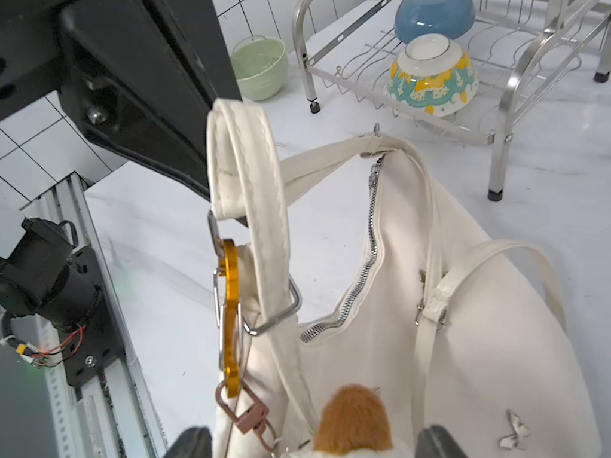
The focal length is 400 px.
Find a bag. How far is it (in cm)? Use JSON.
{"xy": [442, 331], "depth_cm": 25.1}
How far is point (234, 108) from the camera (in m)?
0.115
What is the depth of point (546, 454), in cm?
26.8
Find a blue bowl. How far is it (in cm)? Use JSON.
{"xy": [434, 10], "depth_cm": 55.1}
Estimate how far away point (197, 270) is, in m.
0.526
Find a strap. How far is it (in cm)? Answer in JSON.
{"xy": [490, 249], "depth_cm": 24.0}
